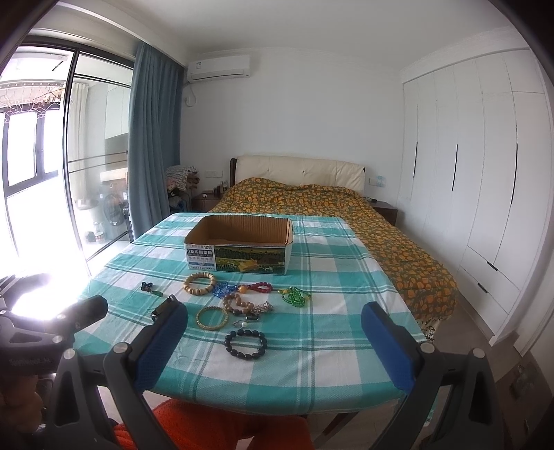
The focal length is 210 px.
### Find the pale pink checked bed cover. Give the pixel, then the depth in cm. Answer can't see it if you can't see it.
can't see it

### hey which is further back, pixel (101,195) or pixel (198,280)
Pixel (101,195)

### How far does the camera sit from the open cardboard box? Answer can't see it if you can't see it.
52.6cm

### Range to pixel (289,145)?
256.2cm

